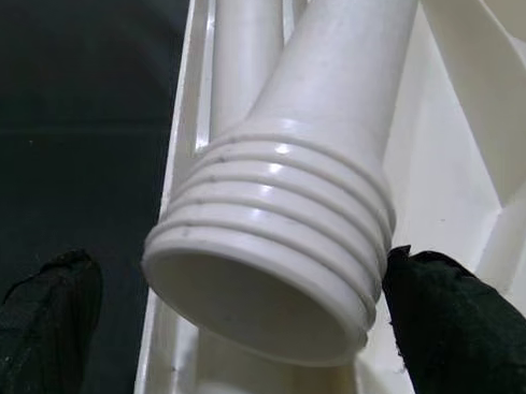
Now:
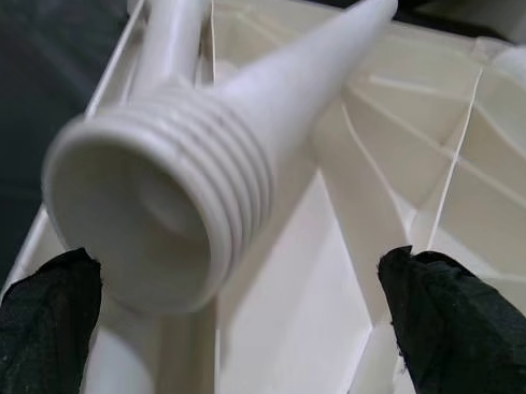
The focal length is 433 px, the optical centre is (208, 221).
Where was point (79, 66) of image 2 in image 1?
out of view
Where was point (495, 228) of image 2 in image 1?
out of view
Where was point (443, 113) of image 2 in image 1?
out of view
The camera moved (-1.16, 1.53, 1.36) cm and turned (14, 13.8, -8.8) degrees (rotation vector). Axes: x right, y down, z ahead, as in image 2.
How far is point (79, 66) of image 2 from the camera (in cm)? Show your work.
Match in image 1: out of view, so can't triangulate
Depth ≈ 30.1 cm
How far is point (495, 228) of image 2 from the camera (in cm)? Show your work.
Match in image 1: out of view, so can't triangulate
Depth ≈ 20.5 cm
